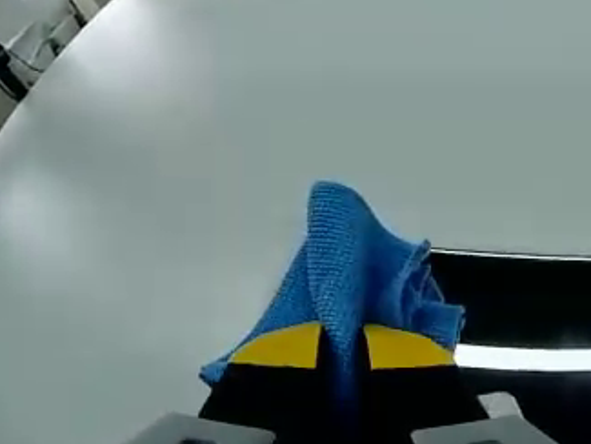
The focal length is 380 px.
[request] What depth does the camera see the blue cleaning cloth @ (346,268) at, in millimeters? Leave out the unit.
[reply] 118
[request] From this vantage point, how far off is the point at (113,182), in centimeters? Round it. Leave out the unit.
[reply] 27
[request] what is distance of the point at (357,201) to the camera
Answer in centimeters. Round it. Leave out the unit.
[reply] 13
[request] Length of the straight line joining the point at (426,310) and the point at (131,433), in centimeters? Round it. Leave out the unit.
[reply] 15
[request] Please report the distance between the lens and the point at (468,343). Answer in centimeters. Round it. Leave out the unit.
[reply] 12
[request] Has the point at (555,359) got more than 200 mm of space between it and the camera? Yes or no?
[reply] No
